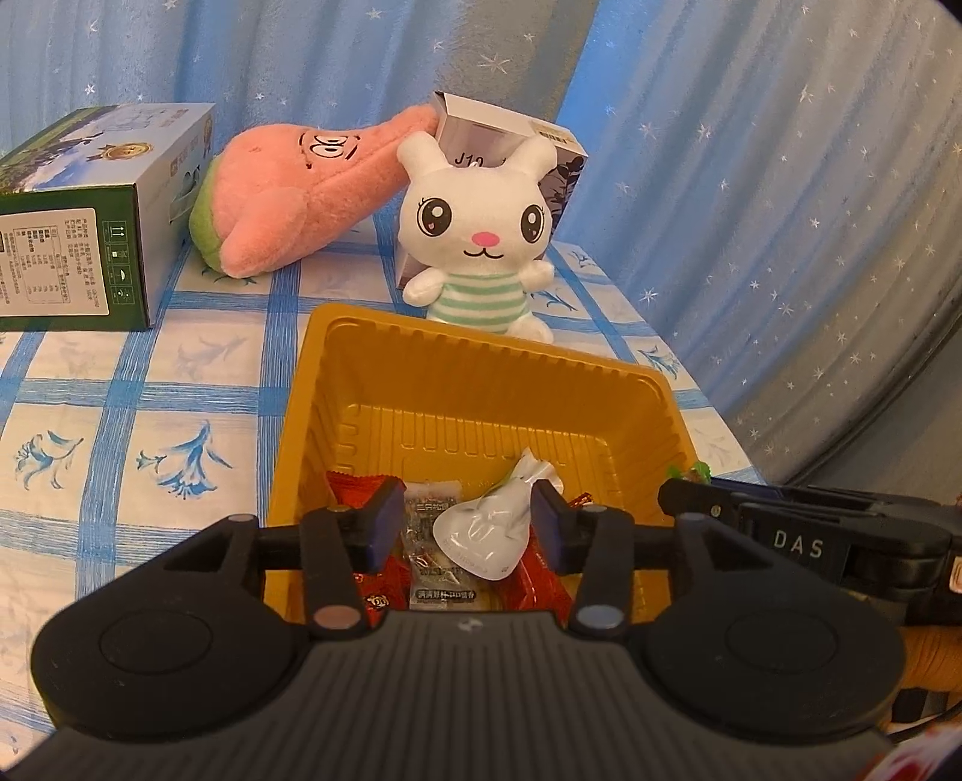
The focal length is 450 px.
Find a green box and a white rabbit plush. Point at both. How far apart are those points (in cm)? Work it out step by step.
Green box: pixel (108, 229), depth ≈ 22.1 cm
White rabbit plush: pixel (479, 226), depth ≈ 31.2 cm
Gap across the image ≈ 25.6 cm
Depth gap = 31.2 − 22.1 = 9.1 cm
Straight-line distance = √(gap across the image² + depth gap²) = √(25.6² + 9.1²) = 27.2 cm
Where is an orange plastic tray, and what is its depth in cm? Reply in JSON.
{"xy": [412, 399], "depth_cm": 31.4}
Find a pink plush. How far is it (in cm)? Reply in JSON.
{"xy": [285, 188], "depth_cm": 31.7}
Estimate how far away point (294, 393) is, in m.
0.221
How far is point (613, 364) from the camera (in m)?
0.328
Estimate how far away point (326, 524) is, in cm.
8.9
